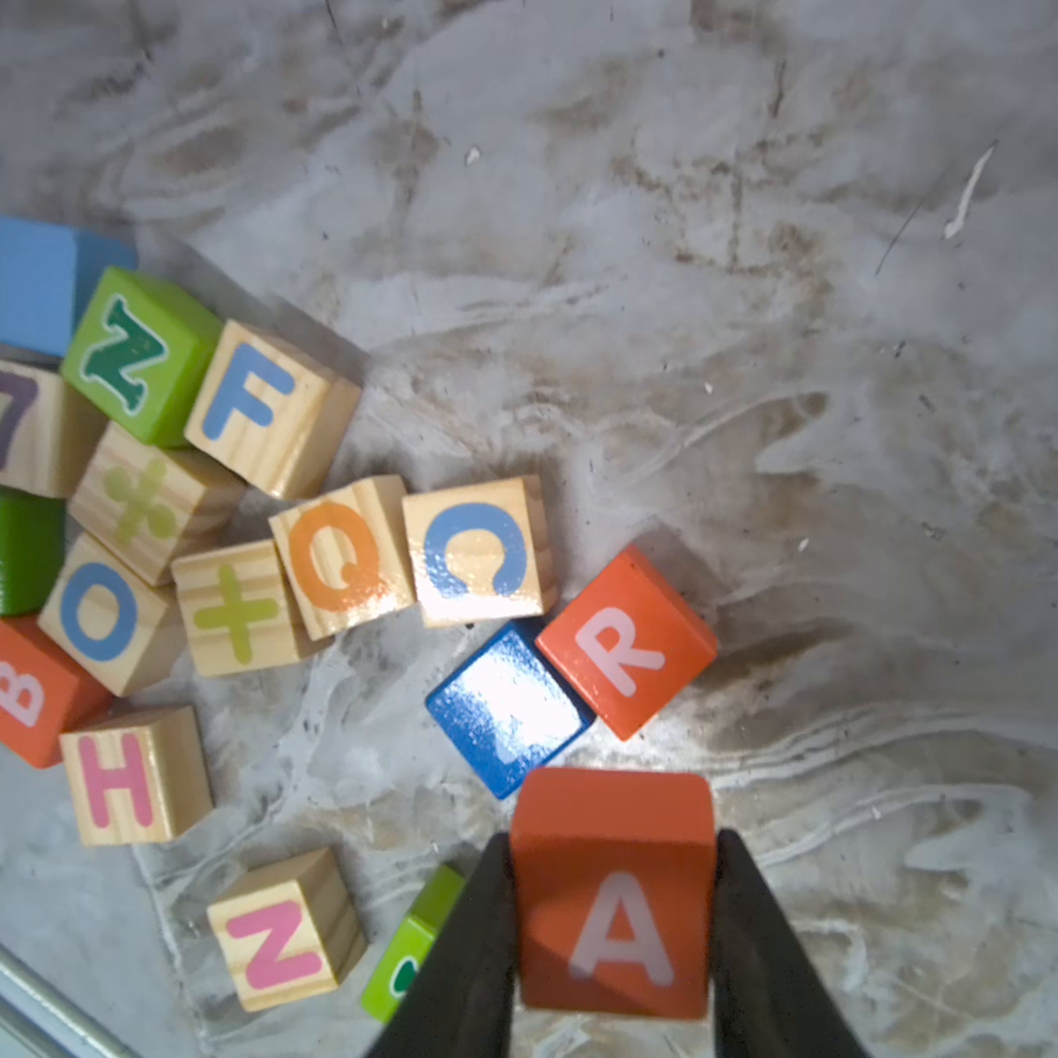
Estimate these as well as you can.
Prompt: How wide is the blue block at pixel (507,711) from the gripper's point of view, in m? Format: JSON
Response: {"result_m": 0.029}

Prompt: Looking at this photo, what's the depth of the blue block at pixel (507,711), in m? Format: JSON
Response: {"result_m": 0.136}

